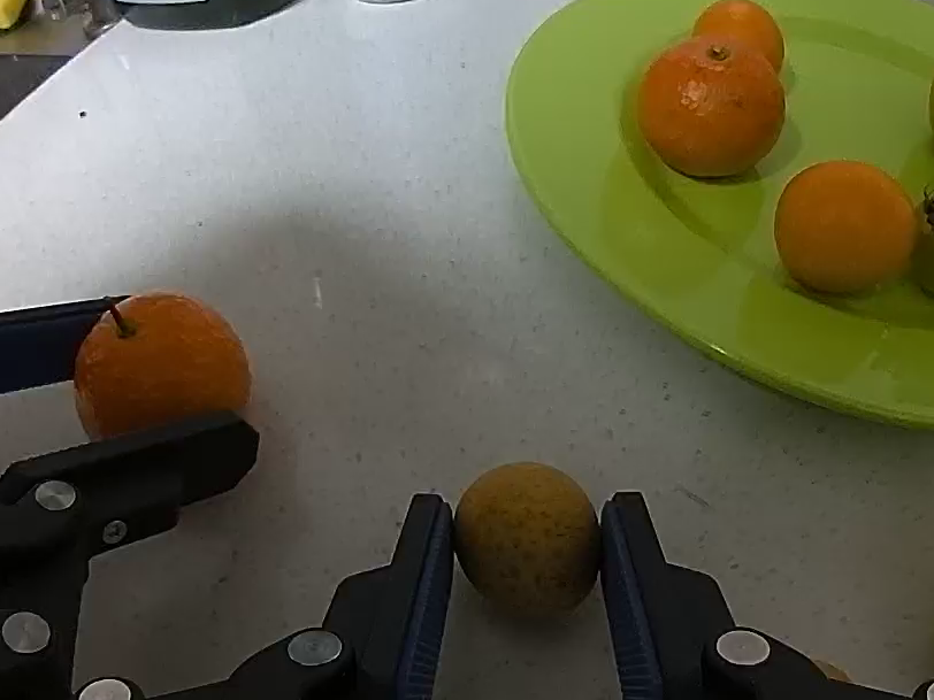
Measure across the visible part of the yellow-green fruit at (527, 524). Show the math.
Physical span ~ 2.7 cm
Endpoints: (527, 462), (527, 615)
Apparent span = 615 - 462 = 153 px
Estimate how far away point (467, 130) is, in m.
0.22
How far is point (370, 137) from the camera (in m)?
0.22
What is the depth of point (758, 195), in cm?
19.1
